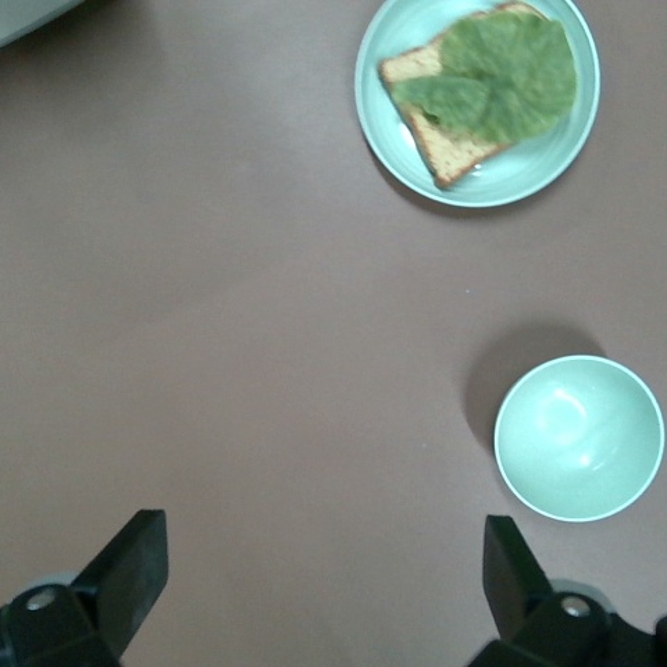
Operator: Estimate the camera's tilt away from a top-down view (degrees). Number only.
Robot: 5
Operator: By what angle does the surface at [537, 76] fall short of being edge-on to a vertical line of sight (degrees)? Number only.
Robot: 86
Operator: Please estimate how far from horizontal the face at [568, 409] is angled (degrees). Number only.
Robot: 6
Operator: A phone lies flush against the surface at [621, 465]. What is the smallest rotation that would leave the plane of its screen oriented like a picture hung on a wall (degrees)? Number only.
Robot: 27
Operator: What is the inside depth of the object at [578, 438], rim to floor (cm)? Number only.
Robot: 5
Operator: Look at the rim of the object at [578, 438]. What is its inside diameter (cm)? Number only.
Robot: 13
